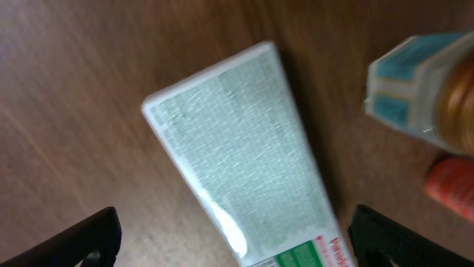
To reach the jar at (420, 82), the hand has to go right.
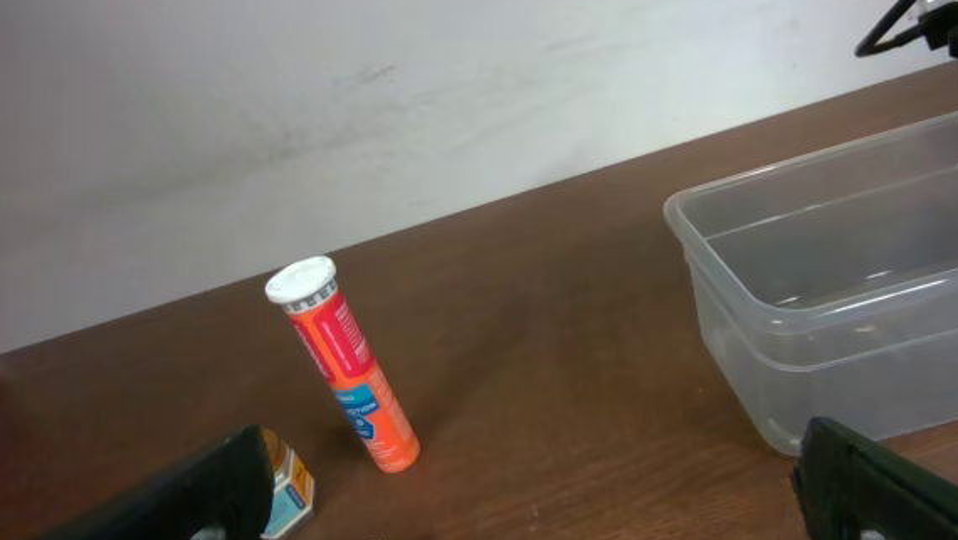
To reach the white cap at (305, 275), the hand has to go left.
